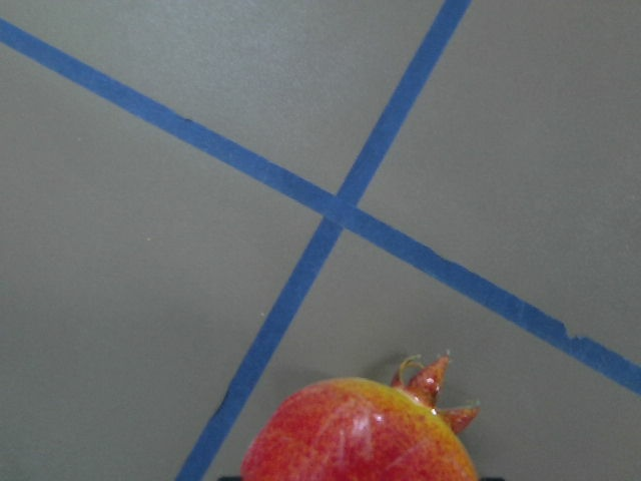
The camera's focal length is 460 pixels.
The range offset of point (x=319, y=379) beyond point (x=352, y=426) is 1.8 inches.
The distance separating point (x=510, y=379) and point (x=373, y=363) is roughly 2.1 inches.
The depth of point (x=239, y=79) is 8.1 inches.
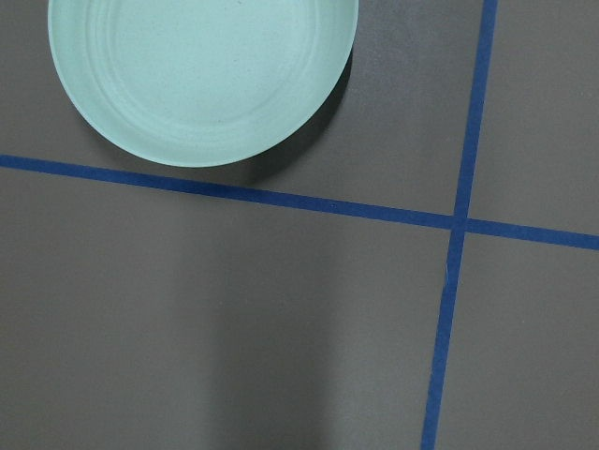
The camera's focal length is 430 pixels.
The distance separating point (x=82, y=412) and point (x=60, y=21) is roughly 11.8 inches.
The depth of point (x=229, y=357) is 12.9 inches.
